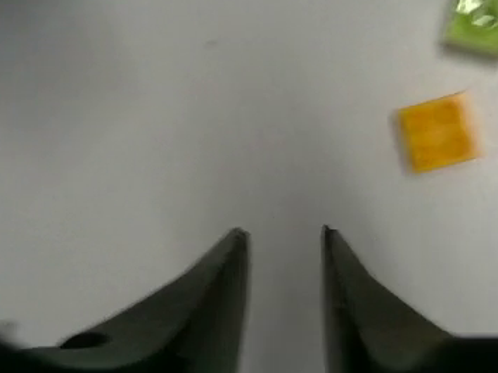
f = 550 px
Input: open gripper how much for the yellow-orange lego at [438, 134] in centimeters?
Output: Around 3.1 centimeters
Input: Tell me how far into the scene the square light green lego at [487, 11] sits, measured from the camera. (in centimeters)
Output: Around 25.4 centimeters
